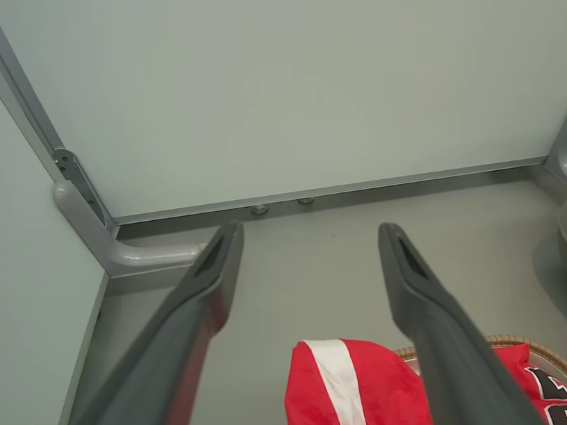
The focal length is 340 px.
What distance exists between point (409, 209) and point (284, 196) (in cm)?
27.8

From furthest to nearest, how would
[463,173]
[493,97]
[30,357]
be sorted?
[463,173], [493,97], [30,357]

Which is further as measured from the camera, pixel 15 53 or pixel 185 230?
pixel 185 230

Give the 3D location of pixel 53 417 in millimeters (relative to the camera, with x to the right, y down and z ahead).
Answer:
(-263, 236, 385)

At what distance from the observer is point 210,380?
49.9 centimetres

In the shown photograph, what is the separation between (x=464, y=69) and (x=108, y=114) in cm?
58.0

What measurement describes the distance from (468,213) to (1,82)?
79.3 centimetres

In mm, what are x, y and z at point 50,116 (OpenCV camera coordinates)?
(-348, -144, 512)

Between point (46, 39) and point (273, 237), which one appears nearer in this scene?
point (46, 39)

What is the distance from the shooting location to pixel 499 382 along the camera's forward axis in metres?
0.057

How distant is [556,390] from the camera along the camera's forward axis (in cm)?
30.8

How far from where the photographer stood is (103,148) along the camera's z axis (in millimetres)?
558

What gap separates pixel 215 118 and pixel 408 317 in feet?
1.712

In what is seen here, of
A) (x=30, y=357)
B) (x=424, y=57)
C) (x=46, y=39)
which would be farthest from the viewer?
(x=424, y=57)

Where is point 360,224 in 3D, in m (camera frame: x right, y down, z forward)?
(0.164, 0.025, 0.702)

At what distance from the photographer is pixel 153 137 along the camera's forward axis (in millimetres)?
559

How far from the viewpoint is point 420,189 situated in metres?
0.767

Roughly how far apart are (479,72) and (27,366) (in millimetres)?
760

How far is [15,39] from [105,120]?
0.143 m

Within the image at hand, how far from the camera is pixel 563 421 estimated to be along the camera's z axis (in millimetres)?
287

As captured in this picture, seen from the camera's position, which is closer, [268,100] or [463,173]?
[268,100]

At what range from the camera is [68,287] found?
0.453m

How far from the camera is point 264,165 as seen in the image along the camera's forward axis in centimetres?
62.5
